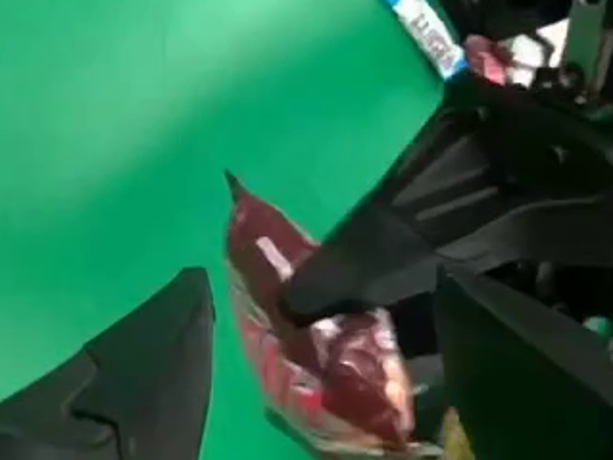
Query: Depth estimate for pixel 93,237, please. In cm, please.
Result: About 30.5 centimetres.
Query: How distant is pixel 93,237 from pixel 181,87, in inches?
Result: ~4.0 inches
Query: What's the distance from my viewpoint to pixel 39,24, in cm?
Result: 29.1 centimetres or so.
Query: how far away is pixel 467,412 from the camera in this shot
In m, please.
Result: The camera is 0.097 metres from pixel 467,412.
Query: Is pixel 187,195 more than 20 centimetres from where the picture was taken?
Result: Yes.
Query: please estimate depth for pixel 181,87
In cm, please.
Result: I'd say 34.8 centimetres.
